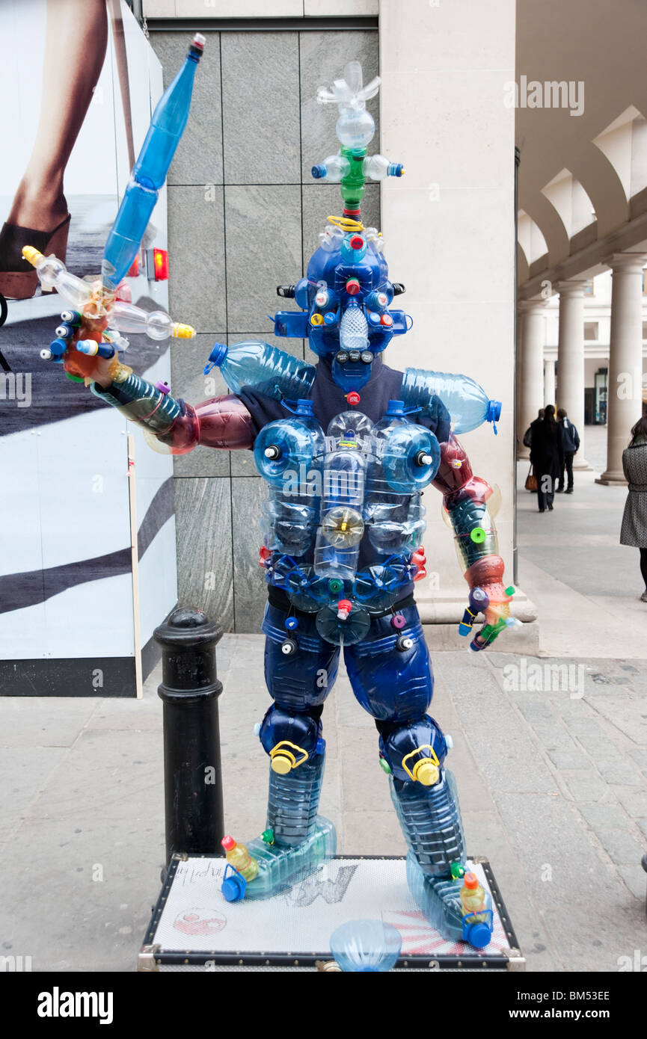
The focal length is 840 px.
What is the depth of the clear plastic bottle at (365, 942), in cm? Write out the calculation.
Opposite edges: (329, 945), (401, 945)
Real size ≈ 22.9 cm
Apparent size = 401 − 329 = 72 px
Depth = focal length × real size ÷ apparent size = 840 × 22.9 ÷ 72 = 267.2 cm
